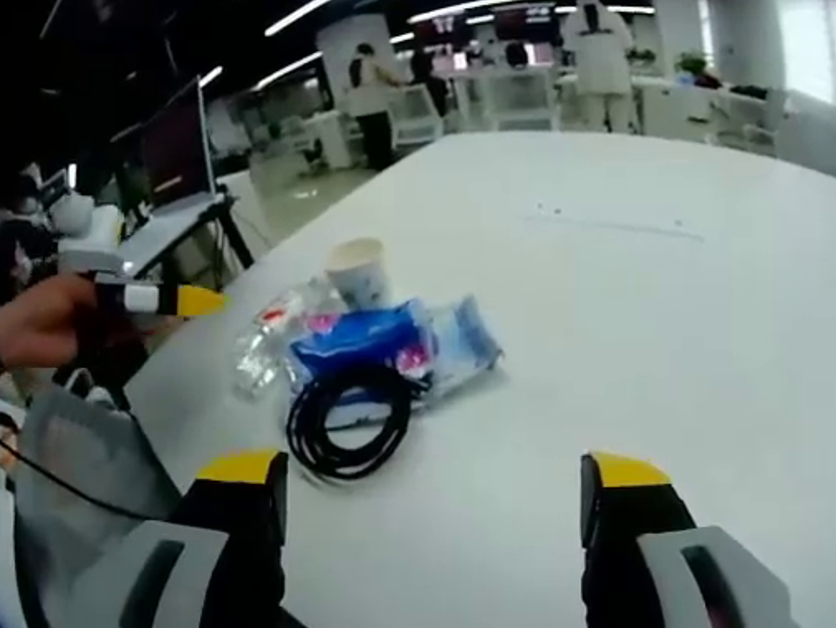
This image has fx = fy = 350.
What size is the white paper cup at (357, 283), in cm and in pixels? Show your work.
Actual span: about 8.1 cm
Endpoints: (352, 240), (361, 309)
Apparent span = sqrt((361 - 352)^2 + (309 - 240)^2) = 70 px
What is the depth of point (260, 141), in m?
4.377
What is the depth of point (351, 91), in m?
2.874
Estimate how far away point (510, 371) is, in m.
0.305
